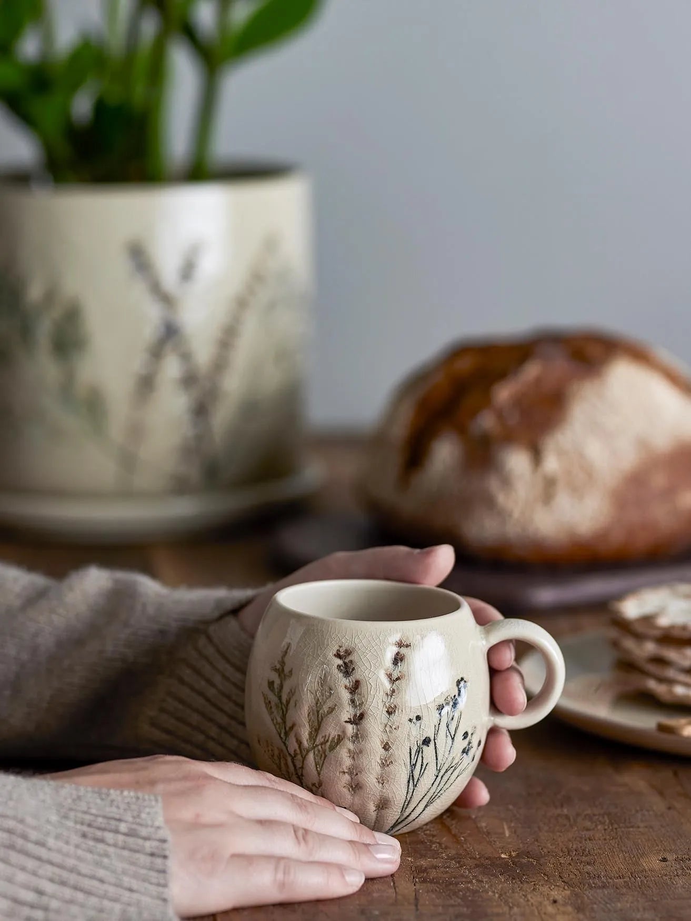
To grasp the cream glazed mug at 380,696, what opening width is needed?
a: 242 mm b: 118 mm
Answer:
b
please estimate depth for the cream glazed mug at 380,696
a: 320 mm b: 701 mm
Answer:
b
